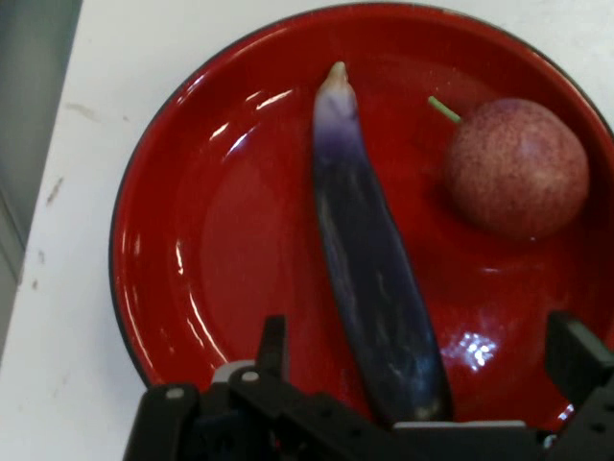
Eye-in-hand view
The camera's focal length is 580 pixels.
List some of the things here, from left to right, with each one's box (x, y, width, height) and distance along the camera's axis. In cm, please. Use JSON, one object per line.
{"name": "red plate", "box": [110, 4, 504, 424], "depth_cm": 31.4}
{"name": "purple eggplant", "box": [313, 62, 139, 363], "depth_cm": 24.5}
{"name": "red round fruit", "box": [444, 99, 145, 140], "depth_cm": 24.3}

